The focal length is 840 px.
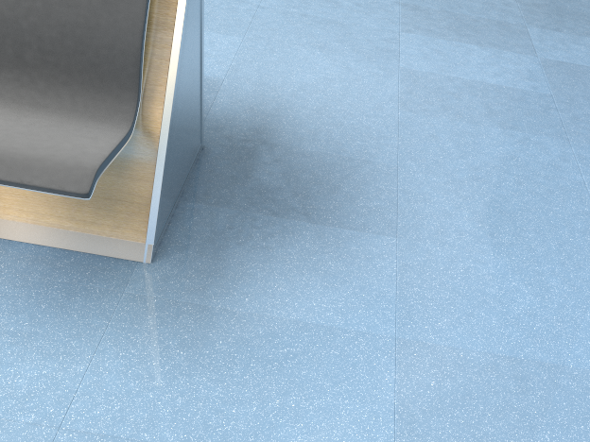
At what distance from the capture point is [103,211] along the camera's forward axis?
7.77ft

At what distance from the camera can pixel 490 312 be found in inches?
94.6

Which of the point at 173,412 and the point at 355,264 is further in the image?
the point at 355,264

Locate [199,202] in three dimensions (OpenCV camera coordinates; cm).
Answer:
(-30, -6, 269)

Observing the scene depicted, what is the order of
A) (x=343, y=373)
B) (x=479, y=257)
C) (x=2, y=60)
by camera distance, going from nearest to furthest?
1. (x=343, y=373)
2. (x=2, y=60)
3. (x=479, y=257)

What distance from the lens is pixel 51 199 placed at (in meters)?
2.37

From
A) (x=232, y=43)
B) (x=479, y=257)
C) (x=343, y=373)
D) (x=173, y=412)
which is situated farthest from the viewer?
(x=232, y=43)

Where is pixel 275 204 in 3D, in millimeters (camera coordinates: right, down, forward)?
(-62, -54, 2741)

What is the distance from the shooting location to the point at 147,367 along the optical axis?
6.71 feet

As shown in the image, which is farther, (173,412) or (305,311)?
(305,311)

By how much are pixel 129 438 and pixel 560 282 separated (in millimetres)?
1419

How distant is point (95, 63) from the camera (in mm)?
2228

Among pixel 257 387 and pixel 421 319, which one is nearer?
pixel 257 387

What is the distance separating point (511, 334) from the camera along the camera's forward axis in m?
2.33

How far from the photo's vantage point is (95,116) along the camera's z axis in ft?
7.38

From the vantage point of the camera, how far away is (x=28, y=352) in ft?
6.69

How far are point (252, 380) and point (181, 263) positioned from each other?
19.5 inches

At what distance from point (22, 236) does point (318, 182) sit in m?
0.99

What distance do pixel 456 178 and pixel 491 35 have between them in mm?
1732

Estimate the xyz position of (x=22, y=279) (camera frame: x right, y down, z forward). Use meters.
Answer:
(-0.71, 0.15, 2.26)

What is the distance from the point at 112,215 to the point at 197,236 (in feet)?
0.90

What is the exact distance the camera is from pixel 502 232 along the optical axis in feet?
9.13

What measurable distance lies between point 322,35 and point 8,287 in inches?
92.3
